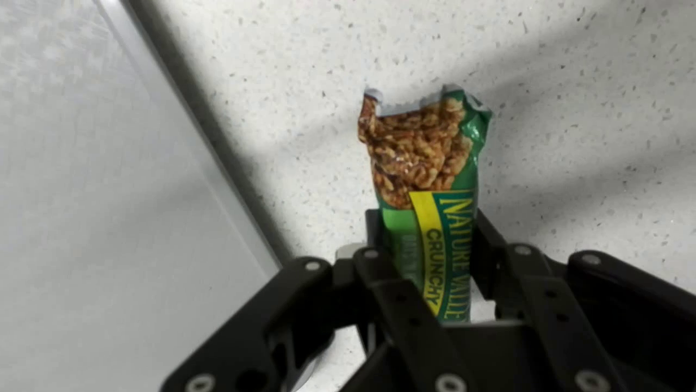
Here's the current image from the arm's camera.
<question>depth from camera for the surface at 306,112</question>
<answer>0.204 m</answer>
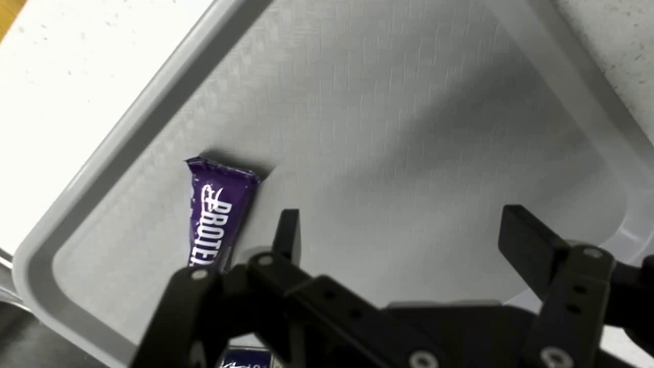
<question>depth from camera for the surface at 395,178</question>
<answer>0.250 m</answer>
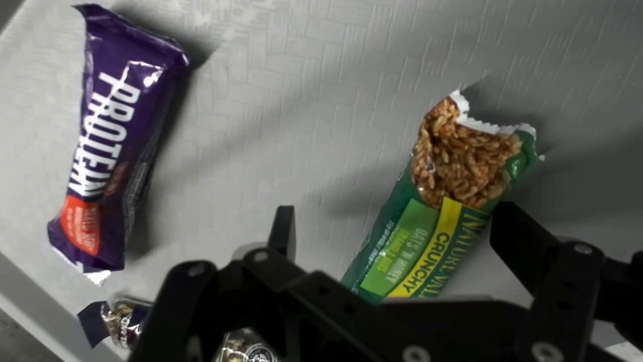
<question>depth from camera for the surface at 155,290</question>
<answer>0.235 m</answer>
